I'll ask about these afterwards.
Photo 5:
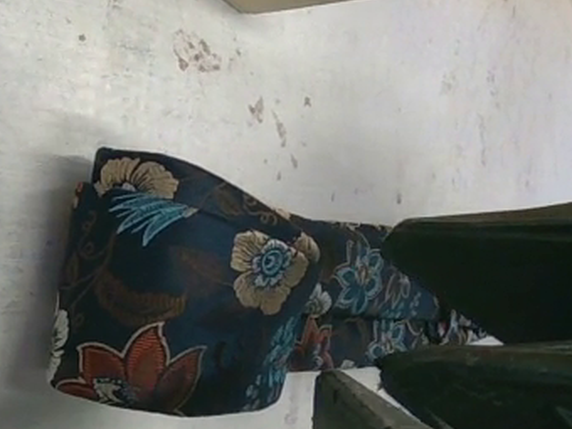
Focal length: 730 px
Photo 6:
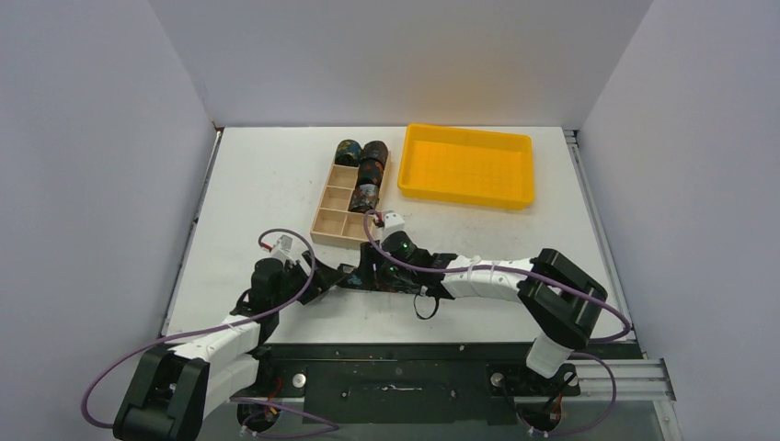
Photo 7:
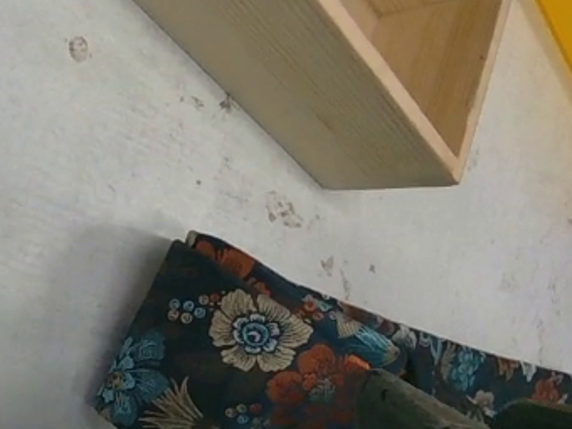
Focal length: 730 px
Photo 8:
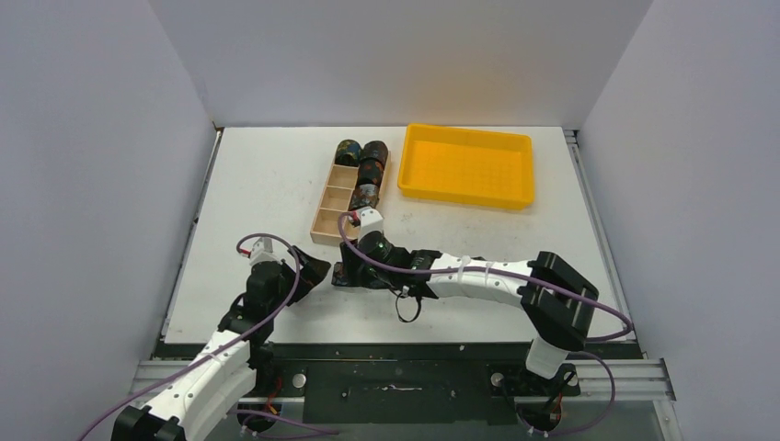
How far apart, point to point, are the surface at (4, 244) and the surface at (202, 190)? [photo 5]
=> ~4.6 cm
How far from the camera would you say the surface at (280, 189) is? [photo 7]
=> The camera is 27.1 cm from the surface at (280, 189).
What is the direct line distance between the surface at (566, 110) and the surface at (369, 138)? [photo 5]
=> About 35.5 cm apart.
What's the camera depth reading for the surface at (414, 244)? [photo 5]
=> Depth: 22.8 cm.
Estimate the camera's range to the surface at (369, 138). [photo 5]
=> Approximately 31.7 cm.
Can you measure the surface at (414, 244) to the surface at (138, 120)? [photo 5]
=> About 9.1 cm apart.
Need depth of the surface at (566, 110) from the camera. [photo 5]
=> About 62.0 cm from the camera.
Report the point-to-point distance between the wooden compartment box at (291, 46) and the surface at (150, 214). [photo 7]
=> Straight line: 6.3 cm.
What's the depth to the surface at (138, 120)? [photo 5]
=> 19.4 cm from the camera.
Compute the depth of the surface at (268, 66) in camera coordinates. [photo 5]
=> 24.8 cm, roughly.
